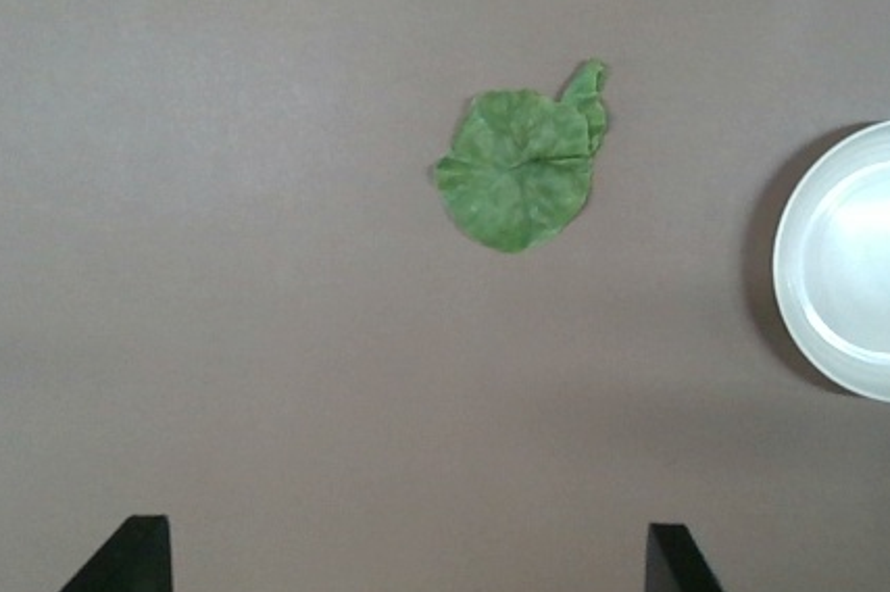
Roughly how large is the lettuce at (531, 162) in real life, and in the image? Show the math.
Actual size ≈ 12.2 cm
Endpoints: (439, 191), (604, 140)
Apparent size = sqrt((604 - 439)^2 + (191 - 140)^2) = 173 px
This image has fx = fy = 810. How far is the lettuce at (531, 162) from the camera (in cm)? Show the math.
Distance from the camera = focal length * actual size / apparent size = 810 * 12.2 / 173 = 57.1 cm
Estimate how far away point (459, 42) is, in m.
0.566
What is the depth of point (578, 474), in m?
0.589
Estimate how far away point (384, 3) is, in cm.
56.4
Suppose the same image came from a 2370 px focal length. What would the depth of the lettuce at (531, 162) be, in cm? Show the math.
Distance from the camera = focal length * actual size / apparent size = 2370 * 12.2 / 173 = 167.1 cm
